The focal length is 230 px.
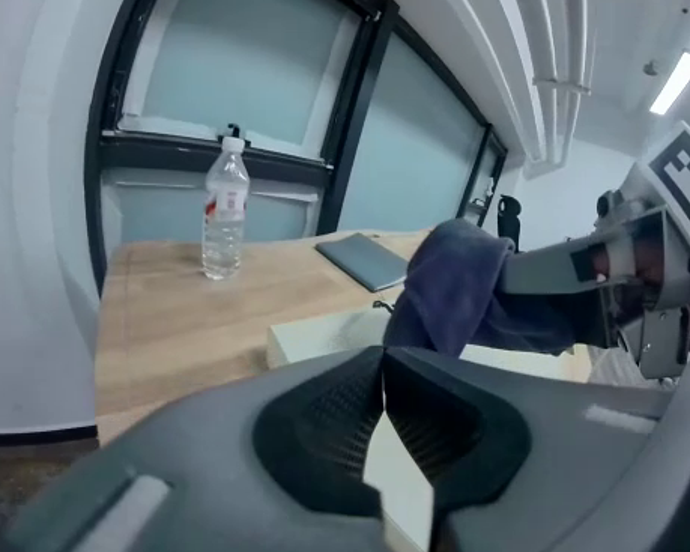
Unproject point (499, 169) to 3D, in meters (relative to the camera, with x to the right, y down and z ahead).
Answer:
(2.071, -1.401, 2.388)

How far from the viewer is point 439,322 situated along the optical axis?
148 millimetres

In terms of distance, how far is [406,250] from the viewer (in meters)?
0.746

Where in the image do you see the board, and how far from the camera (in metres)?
(329,337), 0.236 metres

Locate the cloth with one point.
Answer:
(447, 286)

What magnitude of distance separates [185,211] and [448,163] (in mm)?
1850

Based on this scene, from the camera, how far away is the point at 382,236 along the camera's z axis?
825 mm

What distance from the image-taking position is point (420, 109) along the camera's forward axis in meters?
1.139

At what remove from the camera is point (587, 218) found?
220.8cm

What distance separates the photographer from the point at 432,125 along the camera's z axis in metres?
1.283

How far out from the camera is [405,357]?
9.7cm

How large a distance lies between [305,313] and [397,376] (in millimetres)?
277

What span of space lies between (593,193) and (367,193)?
3764 mm

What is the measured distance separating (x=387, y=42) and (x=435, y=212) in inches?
55.52

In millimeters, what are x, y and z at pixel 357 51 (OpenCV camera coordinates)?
(13, -965, 704)

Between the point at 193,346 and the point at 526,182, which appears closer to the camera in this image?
the point at 193,346

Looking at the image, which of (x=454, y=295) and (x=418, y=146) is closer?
(x=454, y=295)

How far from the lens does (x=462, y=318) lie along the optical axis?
0.460 ft

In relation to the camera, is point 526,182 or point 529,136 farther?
point 526,182
